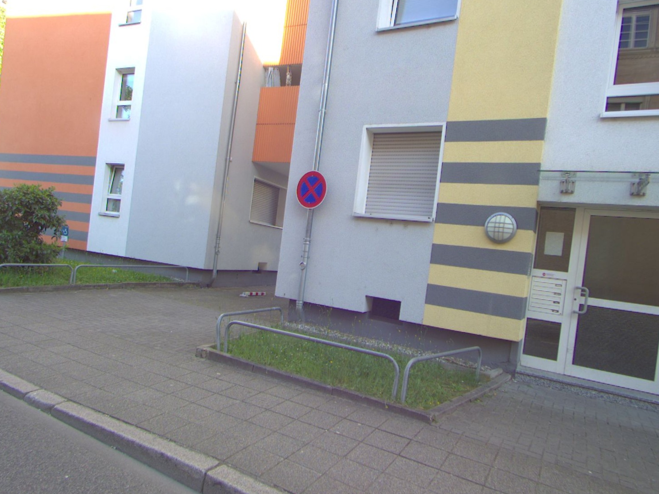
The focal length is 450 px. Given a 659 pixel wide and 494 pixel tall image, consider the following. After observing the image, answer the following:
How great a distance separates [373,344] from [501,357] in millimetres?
1762

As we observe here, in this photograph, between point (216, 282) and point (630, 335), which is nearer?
point (630, 335)

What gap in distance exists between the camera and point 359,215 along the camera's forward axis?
7.08 metres

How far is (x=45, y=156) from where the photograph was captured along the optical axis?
47.8 ft

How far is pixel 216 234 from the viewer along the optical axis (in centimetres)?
1201

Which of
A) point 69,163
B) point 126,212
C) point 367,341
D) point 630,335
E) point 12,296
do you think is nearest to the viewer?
point 630,335

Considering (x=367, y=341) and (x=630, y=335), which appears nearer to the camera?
(x=630, y=335)

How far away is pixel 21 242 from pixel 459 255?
28.5 feet

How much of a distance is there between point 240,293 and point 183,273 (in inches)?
67.4

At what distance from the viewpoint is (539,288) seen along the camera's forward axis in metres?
6.09

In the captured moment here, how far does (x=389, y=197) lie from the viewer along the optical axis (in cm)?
699

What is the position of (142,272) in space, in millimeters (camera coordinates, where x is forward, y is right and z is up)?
(11113, -4735, -639)

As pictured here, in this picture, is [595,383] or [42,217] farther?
[42,217]

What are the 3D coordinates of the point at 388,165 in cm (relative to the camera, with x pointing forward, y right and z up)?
(709, 92, 123)

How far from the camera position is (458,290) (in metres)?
6.14

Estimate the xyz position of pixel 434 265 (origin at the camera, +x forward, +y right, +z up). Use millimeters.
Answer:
(6322, 1477, -250)

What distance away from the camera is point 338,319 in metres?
7.18

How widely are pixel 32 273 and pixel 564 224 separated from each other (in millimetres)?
9915

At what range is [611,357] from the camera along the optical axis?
5.66 m

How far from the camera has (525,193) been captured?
585 centimetres

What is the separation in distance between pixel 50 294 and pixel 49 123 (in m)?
8.68

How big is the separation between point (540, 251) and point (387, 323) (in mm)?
2328

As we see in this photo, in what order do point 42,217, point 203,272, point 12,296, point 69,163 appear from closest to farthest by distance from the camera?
point 12,296 → point 42,217 → point 203,272 → point 69,163
